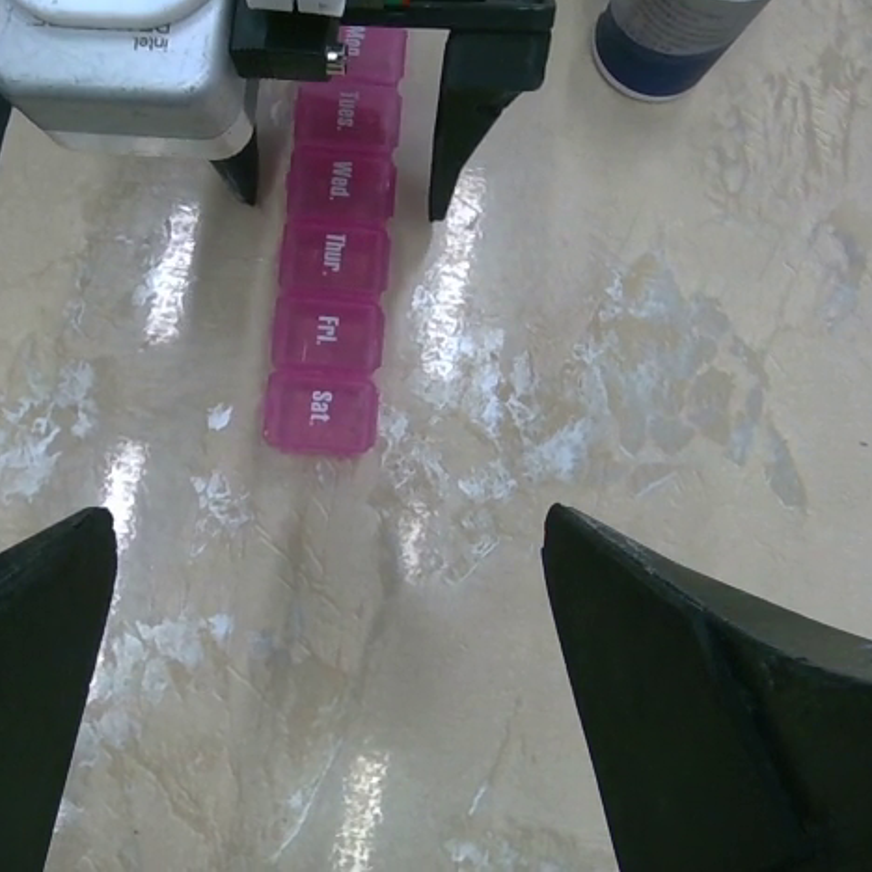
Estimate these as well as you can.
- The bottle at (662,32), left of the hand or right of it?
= right
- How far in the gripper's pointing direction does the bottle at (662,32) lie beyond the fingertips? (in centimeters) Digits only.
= 20.5
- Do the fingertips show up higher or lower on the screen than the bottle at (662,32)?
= lower
